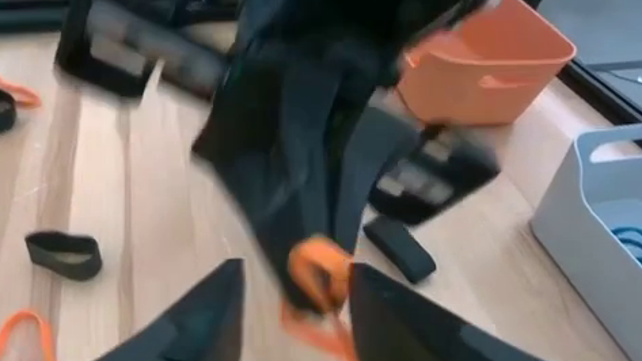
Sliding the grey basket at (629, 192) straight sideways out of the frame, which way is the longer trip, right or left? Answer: left
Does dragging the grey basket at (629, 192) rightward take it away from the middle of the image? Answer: yes
